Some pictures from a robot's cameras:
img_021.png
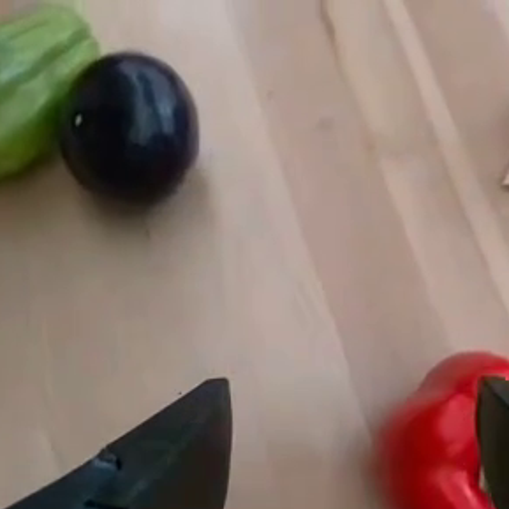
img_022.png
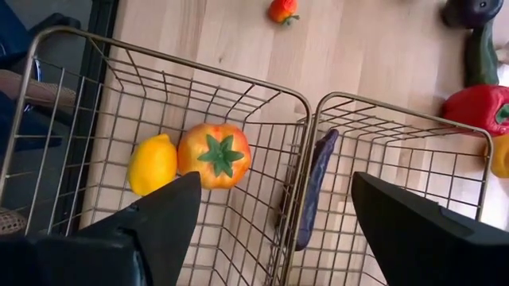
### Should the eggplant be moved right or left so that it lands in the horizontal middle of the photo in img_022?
Left.

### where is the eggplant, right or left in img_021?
Left.

